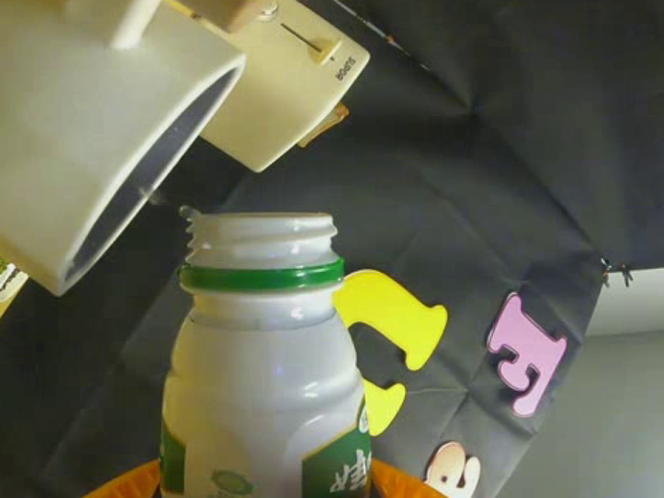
Input: Is it the case that the uncapped bottle @ (262, 432) is closer to the camera than the cup @ (21, 91)?
Output: no
Input: Let me know the depth of pixel (422, 276).
Output: Estimated at 112.1 centimeters.
Input: Which is the closer of the two, pixel (398, 132) or pixel (269, 309)?
Output: The nearer one is pixel (269, 309).
Input: What's the range from the camera to pixel (432, 183)?
Output: Depth: 120.6 centimeters.
Input: Find the distance between pixel (530, 262) and the camera.
Output: That's 138.5 centimeters.
